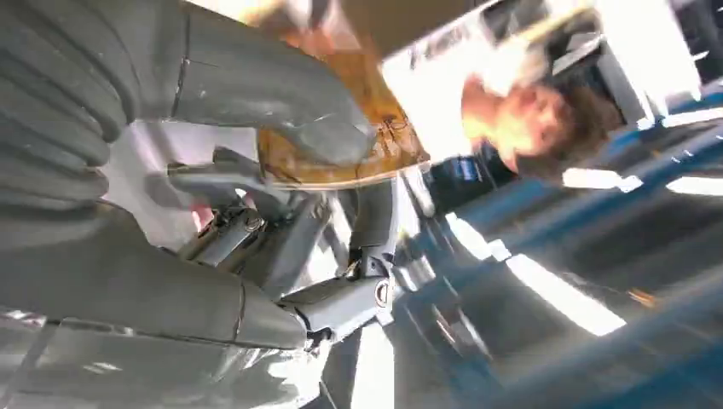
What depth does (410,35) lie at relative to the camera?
26.4 cm
